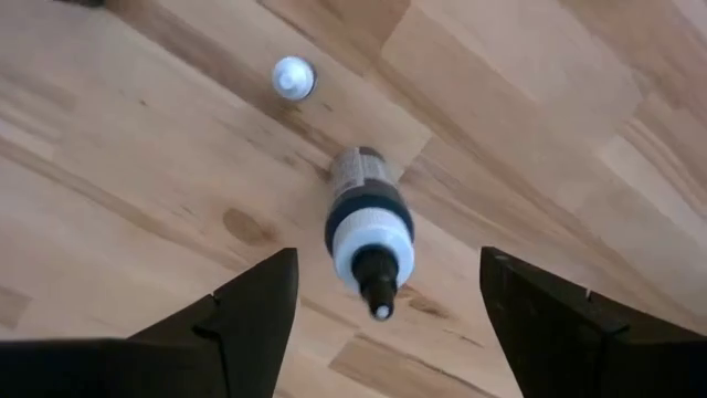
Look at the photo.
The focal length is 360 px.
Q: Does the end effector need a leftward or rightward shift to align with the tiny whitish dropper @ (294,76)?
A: Left.
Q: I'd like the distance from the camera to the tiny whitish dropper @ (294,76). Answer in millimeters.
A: 145 mm.
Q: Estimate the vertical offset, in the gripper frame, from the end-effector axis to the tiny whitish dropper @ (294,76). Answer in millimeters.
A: 51 mm up.
